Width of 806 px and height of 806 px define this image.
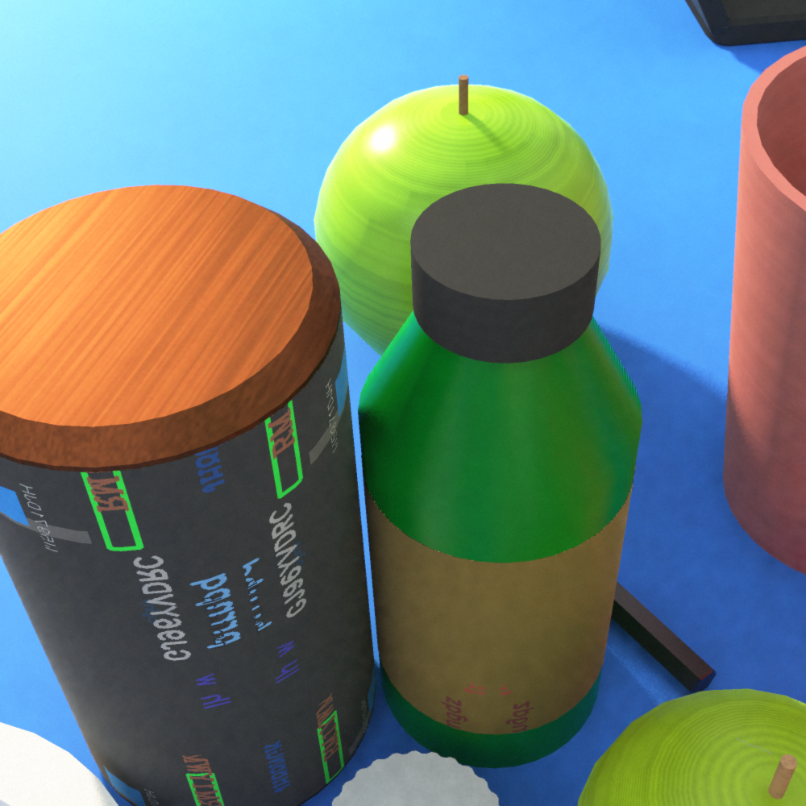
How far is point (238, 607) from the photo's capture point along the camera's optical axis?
192mm

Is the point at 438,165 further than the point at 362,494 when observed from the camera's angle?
No

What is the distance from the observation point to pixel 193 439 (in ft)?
0.54

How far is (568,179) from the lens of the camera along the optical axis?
0.30 m

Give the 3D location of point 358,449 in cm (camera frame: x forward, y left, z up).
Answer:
(32.2, 1.2, -1.3)

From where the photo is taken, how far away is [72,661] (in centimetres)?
20.6

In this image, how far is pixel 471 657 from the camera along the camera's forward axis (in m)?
0.22

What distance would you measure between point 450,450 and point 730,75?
32.0cm

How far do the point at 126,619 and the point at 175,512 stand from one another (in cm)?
2.8

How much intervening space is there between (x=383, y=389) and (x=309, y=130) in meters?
0.26

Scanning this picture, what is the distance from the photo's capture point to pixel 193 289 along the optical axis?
0.597ft

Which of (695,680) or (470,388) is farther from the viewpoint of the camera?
(695,680)

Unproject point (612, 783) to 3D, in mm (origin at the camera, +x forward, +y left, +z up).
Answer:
(203, -36, -66)

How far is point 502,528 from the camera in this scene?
0.640ft

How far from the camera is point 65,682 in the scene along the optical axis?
219mm

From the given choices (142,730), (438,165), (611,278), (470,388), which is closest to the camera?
(470,388)

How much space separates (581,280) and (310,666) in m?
0.09
